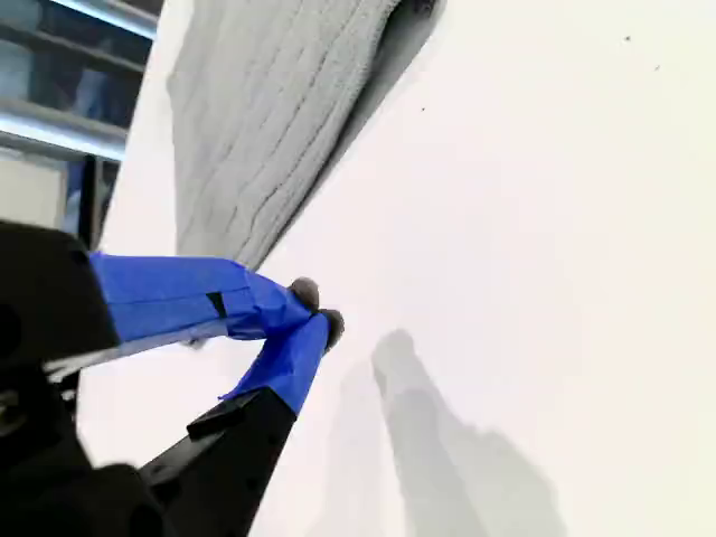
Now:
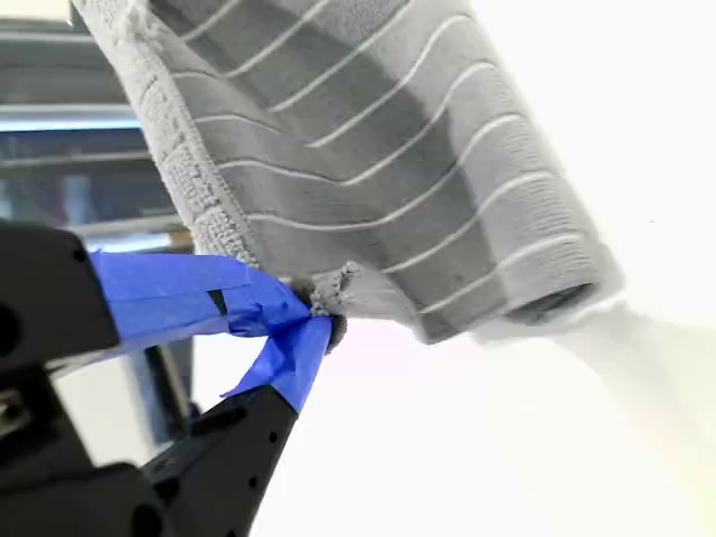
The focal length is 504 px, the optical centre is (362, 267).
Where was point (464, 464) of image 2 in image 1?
[138, 384]
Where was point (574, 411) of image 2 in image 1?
[181, 358]
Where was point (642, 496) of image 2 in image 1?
[183, 418]
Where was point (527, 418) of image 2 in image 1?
[167, 359]
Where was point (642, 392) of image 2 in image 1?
[201, 352]
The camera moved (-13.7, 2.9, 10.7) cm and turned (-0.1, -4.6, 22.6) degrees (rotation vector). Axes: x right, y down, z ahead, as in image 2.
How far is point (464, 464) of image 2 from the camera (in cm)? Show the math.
Match in image 1: (138, 384)
Lens distortion: small
Without the rotation = (138, 384) rotated by (0.1, 4.6, -22.6) degrees = (243, 447)
Shift in x = 243 - 464 = -221 px
Pixels from centre = 243 - 362 = -119 px
Depth = (focal length · move right - pixels from centre · move ahead) / shift = (504 · (-13.7) - (-119) · 10.7) / (-221) = (-6904.8 - (-1273.3)) / (-221) = -5631.5 / (-221) = 25.5 cm
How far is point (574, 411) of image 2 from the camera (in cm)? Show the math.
Match in image 1: (181, 358)
Lens distortion: small
Without the rotation = (181, 358) rotated by (0.1, 4.6, -22.6) degrees = (272, 409)
Shift in x = 272 - 574 = -302 px
Pixels from centre = 272 - 362 = -90 px
Depth = (focal length · move right - pixels from centre · move ahead) / shift = (504 · (-13.7) - (-90) · 10.7) / (-302) = (-6904.8 - (-963)) / (-302) = -5941.8 / (-302) = 19.7 cm
